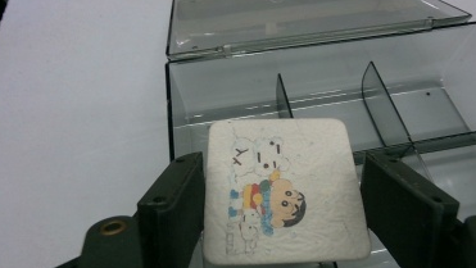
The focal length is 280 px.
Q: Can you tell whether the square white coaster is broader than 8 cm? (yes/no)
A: No
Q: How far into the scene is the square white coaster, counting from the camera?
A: 9.0 cm
